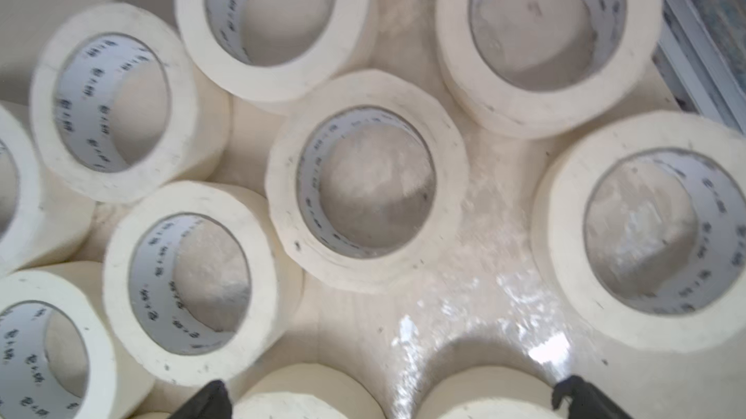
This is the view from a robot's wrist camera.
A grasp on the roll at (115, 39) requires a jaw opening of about 0.112 m.
